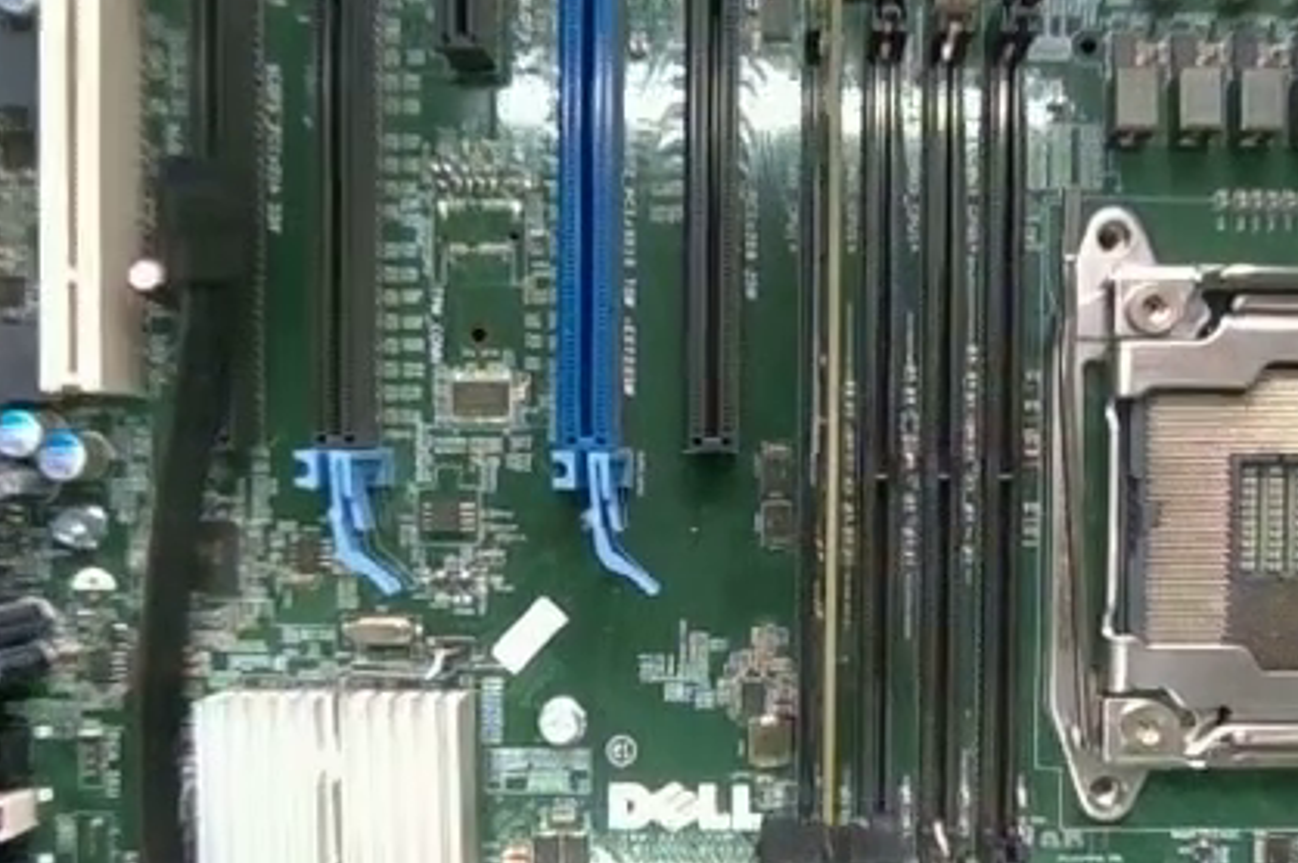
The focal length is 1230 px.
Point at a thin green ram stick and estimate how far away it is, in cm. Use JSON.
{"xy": [833, 361], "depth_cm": 20.7}
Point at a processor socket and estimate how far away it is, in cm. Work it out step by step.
Location: (1284, 510)
Endpoints: (1277, 268), (1277, 765)
Size in pixels = 765 − 268 = 497 px
Physical size ≈ 8.3 cm
Depth = focal length × physical size / size in pixels = 1230 × 8.3 / 497 = 20.5 cm
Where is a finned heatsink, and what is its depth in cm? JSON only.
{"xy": [333, 814], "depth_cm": 20.5}
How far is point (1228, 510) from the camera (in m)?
0.21
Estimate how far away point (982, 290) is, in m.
0.21
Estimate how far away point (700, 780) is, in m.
0.21
